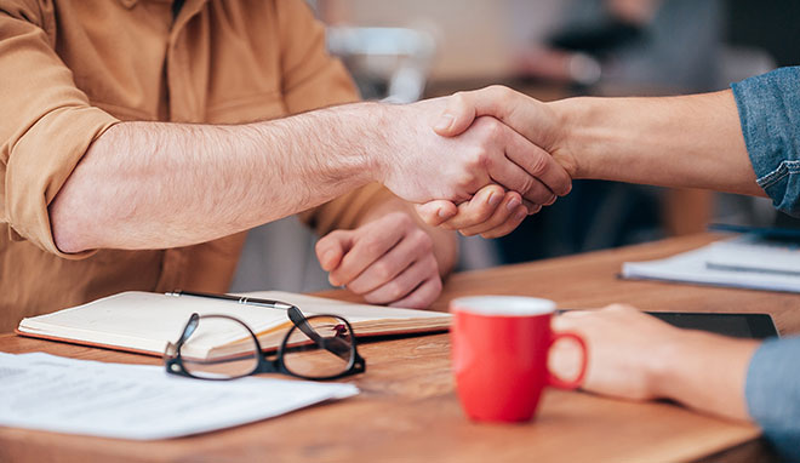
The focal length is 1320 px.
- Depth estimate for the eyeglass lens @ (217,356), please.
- ~0.893 meters
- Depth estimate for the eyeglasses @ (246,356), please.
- ~0.892 meters
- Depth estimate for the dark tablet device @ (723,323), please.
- ~1.037 meters
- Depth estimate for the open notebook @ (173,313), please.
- ~1.016 meters
